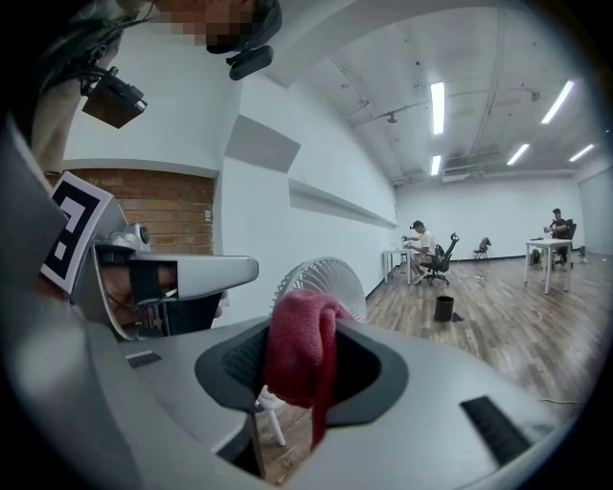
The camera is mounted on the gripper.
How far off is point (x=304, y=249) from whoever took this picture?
1.21 metres
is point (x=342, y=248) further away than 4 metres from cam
No
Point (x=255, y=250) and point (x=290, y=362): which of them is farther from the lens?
Point (x=255, y=250)
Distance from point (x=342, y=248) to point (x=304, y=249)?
0.66 metres
